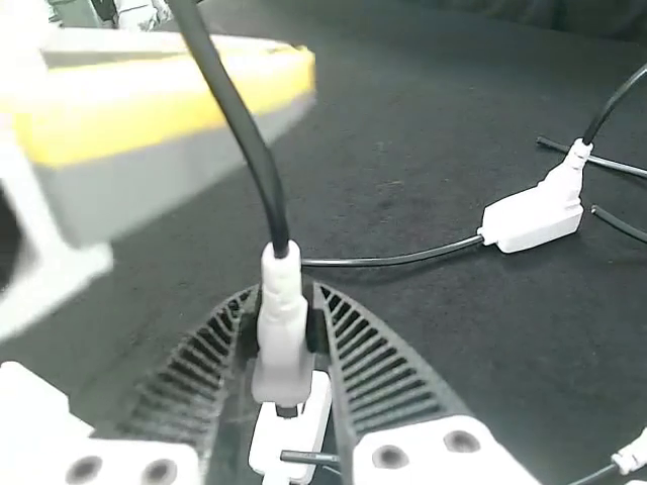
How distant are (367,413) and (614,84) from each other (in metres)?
0.38

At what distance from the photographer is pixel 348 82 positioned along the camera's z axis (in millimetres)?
440

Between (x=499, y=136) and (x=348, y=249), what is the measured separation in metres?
0.15

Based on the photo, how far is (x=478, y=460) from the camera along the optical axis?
0.07 metres

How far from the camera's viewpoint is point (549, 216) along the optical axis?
26.4 cm

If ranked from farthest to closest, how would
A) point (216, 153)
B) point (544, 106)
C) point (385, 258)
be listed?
point (216, 153) > point (544, 106) > point (385, 258)

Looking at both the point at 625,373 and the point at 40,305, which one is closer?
the point at 625,373

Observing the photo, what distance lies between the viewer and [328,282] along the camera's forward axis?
284 millimetres

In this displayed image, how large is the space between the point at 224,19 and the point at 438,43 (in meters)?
0.30

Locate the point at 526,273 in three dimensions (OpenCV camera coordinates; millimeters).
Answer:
(119, 21, 262)

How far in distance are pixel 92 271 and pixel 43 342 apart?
5.8 cm

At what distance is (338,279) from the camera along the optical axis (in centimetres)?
28.5

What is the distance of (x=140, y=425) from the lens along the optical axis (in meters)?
0.08

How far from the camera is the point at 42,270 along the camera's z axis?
34.5cm

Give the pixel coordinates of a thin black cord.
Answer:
(251, 153)

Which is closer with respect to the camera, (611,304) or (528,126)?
(611,304)

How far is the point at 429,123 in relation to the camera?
372mm

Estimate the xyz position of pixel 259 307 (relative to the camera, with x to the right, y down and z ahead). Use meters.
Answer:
(-0.015, 0.019, 0.123)
